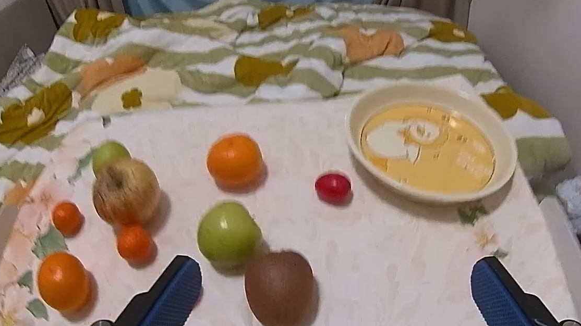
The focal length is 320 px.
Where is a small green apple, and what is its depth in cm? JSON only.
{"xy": [109, 150], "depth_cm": 29.7}
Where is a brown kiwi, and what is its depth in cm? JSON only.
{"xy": [277, 280], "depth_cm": 21.7}
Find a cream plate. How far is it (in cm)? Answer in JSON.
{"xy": [434, 143], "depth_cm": 37.0}
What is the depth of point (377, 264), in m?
0.270
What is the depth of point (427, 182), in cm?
32.8
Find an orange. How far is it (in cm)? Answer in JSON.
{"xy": [234, 160], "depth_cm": 30.1}
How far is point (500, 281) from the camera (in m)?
0.087
